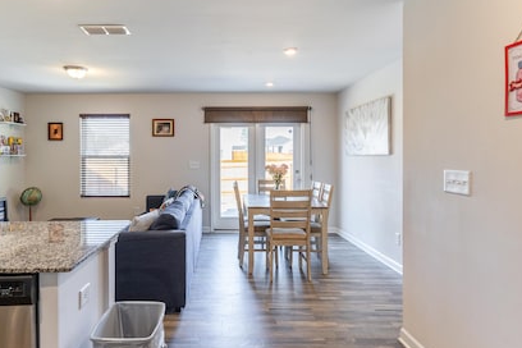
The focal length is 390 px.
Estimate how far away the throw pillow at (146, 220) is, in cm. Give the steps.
Endpoints: (129, 227), (158, 217)
Actual size: about 29.6 cm
Apparent size = sqrt((158 - 129)^2 + (227 - 217)^2) = 31 px
Distance = focal length * actual size / apparent size = 390 * 29.6 / 31 = 372.4 cm
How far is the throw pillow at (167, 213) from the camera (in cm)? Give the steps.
Endpoints: (178, 199), (161, 230)
Actual size: about 31.8 cm
Apparent size = sqrt((178 - 161)^2 + (230 - 199)^2) = 35 px
Distance = focal length * actual size / apparent size = 390 * 31.8 / 35 = 354.3 cm
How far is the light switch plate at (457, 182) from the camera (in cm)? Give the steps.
Endpoints: (443, 182), (471, 182)
Actual size: about 15.1 cm
Apparent size = 471 - 443 = 28 px
Distance = focal length * actual size / apparent size = 390 * 15.1 / 28 = 210.3 cm
